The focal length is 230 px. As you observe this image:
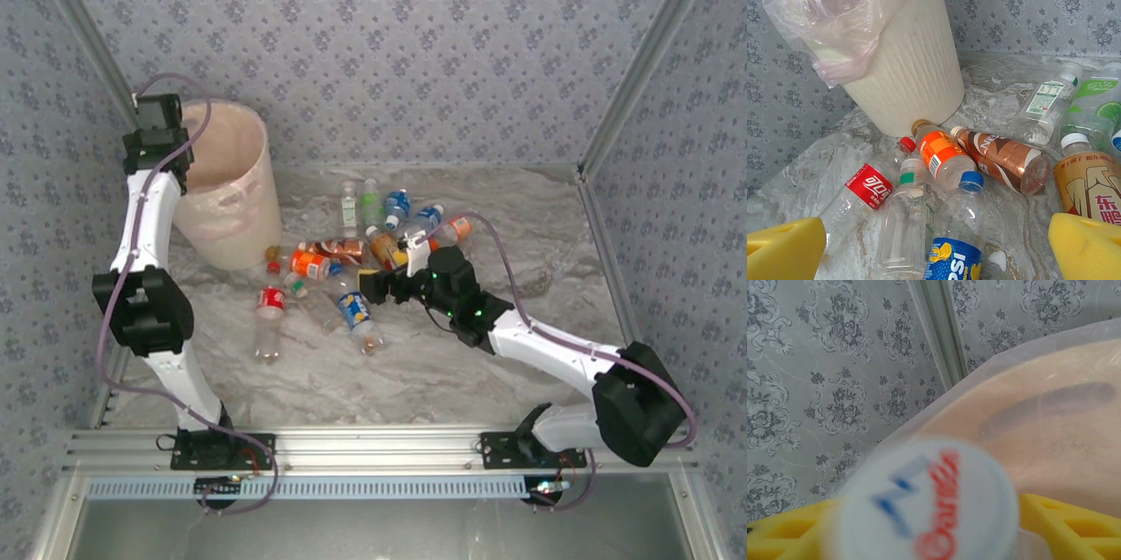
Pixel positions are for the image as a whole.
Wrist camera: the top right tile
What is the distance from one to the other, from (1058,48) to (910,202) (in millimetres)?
459

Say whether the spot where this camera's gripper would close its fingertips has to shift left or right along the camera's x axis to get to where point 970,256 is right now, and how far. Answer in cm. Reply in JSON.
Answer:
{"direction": "right", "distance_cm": 3.4}

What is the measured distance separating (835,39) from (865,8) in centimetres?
6.0

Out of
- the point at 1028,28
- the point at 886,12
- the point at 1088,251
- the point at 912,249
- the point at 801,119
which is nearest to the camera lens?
the point at 1088,251

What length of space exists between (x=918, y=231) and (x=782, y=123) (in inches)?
20.15

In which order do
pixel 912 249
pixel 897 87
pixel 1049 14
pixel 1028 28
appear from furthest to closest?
pixel 1028 28 → pixel 1049 14 → pixel 897 87 → pixel 912 249

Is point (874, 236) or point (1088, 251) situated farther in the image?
point (874, 236)

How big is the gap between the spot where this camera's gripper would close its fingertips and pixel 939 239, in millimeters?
163

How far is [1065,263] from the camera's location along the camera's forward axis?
84mm

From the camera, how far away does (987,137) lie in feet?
1.04

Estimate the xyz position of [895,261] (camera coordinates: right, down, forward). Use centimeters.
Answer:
(-4.2, 13.1, 24.2)

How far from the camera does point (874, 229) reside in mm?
348

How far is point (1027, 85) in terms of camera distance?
0.45 m

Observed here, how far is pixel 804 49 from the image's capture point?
0.33 m

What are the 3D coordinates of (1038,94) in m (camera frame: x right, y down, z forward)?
(0.151, -0.067, 0.332)

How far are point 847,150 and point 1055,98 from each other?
42.1 centimetres

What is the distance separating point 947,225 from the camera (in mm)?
309

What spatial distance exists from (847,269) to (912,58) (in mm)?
320

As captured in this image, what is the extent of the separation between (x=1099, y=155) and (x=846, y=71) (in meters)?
0.34

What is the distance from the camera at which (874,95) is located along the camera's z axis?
38.3cm

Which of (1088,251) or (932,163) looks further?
(932,163)

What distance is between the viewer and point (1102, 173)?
8.72 inches

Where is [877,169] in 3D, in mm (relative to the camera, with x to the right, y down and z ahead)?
(-89, 45, 355)

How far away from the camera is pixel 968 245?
0.23m

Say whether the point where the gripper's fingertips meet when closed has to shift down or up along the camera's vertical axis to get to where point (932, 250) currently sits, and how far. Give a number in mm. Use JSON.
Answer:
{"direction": "down", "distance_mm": 82}

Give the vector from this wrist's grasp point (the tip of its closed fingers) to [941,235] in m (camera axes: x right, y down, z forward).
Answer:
(0.008, 0.091, 0.206)
